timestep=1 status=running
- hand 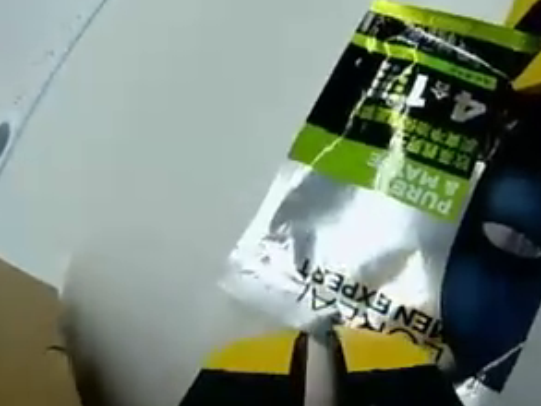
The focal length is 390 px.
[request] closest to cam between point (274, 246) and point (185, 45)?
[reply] point (274, 246)
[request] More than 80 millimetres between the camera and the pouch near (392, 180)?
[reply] yes
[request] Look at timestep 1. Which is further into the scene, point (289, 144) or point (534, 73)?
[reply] point (289, 144)
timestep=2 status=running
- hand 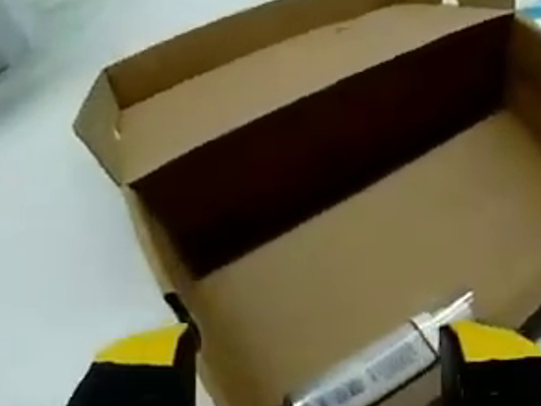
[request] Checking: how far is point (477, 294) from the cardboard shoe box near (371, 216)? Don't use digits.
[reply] eighty-nine millimetres
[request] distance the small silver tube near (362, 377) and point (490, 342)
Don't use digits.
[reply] one hundred eight millimetres
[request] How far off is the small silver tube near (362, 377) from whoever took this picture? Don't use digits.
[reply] one hundred eighty-five millimetres
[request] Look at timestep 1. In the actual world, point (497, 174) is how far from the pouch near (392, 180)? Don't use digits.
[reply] forty-two millimetres
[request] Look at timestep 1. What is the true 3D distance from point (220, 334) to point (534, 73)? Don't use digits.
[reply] one hundred sixty-eight millimetres
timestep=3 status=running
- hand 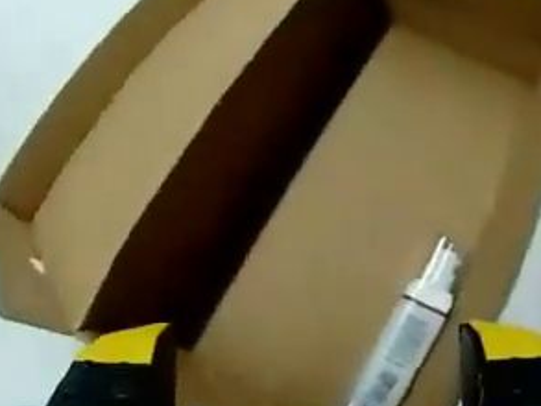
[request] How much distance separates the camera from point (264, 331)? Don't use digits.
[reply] two hundred twenty-nine millimetres
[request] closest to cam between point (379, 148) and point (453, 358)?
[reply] point (453, 358)
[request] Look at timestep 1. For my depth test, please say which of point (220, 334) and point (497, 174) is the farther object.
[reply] point (220, 334)
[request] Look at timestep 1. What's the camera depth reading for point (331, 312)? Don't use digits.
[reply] one hundred forty-four millimetres
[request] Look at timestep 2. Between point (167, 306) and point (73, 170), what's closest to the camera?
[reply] point (167, 306)
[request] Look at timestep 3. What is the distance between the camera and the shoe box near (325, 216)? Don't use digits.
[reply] two hundred forty-two millimetres
